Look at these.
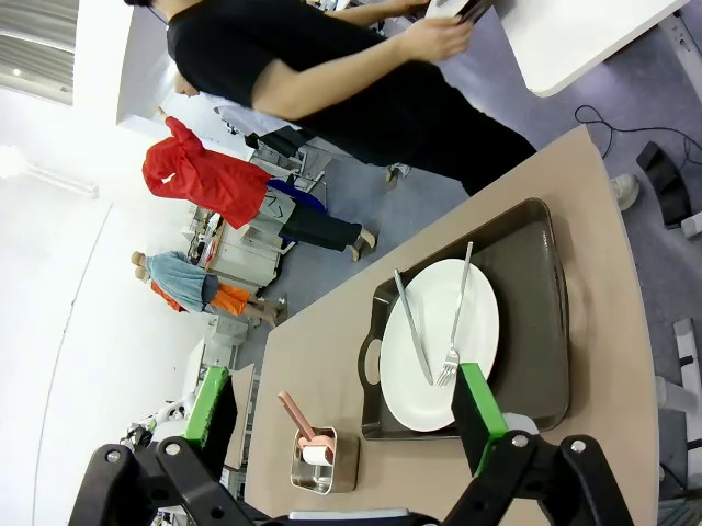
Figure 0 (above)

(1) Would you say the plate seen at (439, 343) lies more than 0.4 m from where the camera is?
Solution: yes
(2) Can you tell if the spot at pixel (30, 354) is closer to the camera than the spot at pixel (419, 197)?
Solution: no
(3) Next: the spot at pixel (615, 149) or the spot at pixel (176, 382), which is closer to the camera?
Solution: the spot at pixel (615, 149)
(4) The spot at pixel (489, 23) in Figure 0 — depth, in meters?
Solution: approx. 2.24 m
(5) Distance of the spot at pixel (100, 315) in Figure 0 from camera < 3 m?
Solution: no
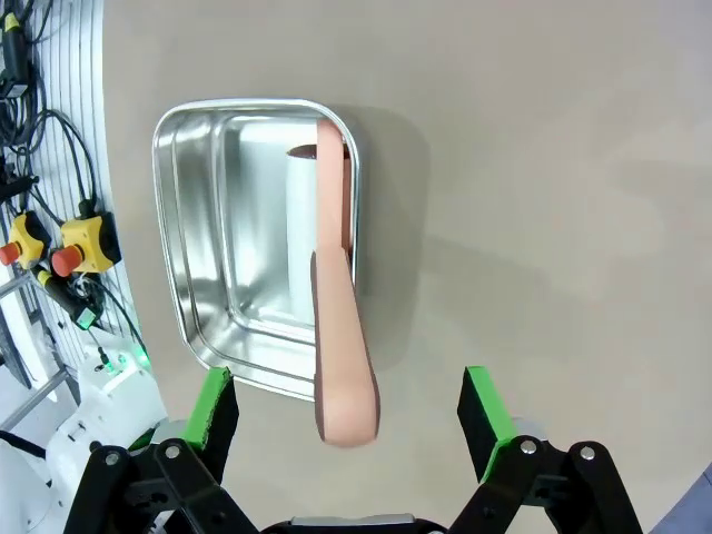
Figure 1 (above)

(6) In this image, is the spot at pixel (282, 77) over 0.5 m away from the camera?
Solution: no
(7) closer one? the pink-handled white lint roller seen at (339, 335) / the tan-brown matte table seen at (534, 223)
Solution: the pink-handled white lint roller
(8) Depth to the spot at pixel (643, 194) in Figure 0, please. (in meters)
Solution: approx. 1.11 m
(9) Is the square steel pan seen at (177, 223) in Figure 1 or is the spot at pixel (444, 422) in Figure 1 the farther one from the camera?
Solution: the spot at pixel (444, 422) in Figure 1
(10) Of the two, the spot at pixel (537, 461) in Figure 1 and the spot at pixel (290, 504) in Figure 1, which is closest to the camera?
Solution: the spot at pixel (537, 461) in Figure 1
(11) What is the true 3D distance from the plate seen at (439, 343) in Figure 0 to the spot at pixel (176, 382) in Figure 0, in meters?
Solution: approx. 4.91 m
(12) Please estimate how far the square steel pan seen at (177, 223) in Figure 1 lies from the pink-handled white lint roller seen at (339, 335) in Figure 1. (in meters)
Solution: approx. 0.16 m
